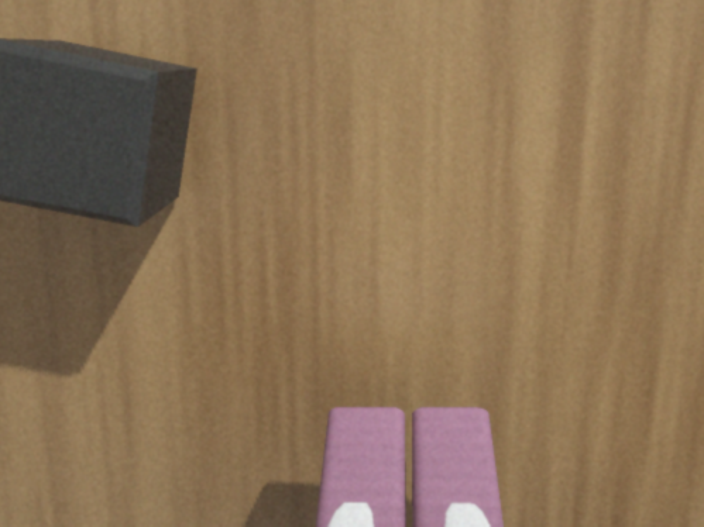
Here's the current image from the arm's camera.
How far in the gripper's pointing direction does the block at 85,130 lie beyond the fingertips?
about 8 millimeters
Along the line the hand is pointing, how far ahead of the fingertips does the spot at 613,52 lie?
about 30 millimeters
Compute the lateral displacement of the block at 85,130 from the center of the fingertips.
37 millimeters to the left
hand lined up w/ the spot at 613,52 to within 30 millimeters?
no
